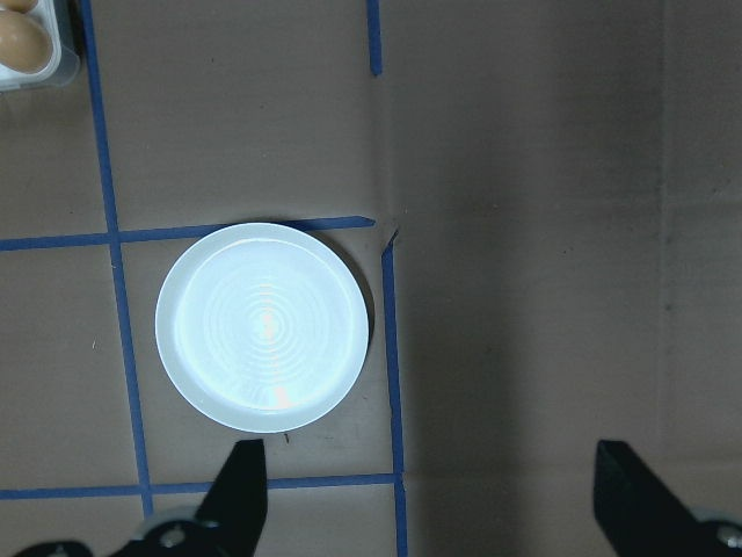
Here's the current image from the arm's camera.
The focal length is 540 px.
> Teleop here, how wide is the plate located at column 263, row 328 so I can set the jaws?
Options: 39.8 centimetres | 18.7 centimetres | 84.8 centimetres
18.7 centimetres
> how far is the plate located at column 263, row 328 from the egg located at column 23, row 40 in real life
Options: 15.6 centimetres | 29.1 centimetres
29.1 centimetres
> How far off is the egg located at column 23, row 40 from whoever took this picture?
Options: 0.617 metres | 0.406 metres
0.406 metres
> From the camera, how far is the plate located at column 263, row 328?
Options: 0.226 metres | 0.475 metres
0.475 metres
